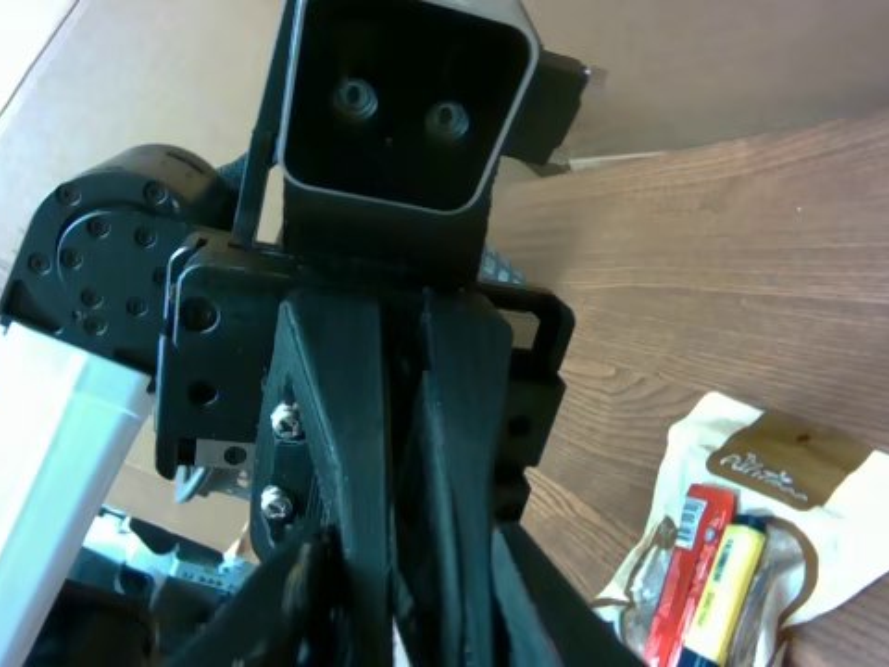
**Question:** How far is the snack bag at column 852, row 506 laterally from where the fingertips are? Tell me briefly.
**Answer:** Just about 23.7cm to the right.

**Question:** Would a 9.8cm advance of the TCP along its approach vector fall short of the snack bag at column 852, row 506? Write 1 for yes and 0 for no.
**Answer:** 1

